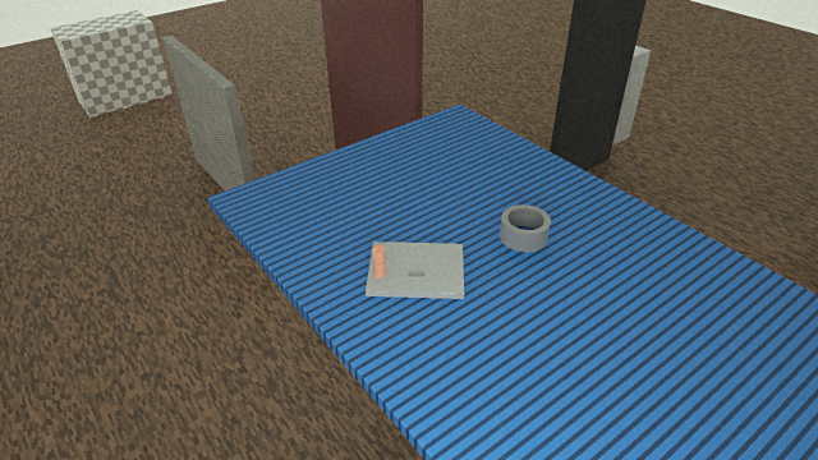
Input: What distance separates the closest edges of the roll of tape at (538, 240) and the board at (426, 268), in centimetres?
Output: 8.8 centimeters
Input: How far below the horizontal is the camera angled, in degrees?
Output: 38°
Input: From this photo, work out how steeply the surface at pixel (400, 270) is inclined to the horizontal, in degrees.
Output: 0°
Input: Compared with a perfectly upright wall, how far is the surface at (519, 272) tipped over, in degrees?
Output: 90°
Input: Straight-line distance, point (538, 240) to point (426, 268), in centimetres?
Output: 24.2 centimeters
